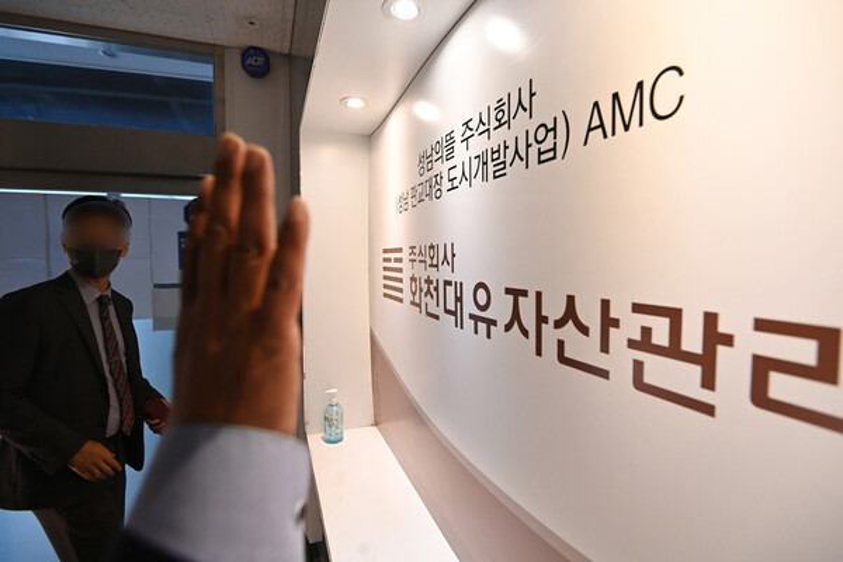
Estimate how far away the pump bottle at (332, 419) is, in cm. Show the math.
Edges: (333, 388), (333, 444)
True size ≈ 21.3 cm
Size in the image = 444 − 388 = 56 px
Focal length ≈ 370 px
Depth = focal length × true size / size in the image = 370 × 21.3 / 56 = 140.7 cm
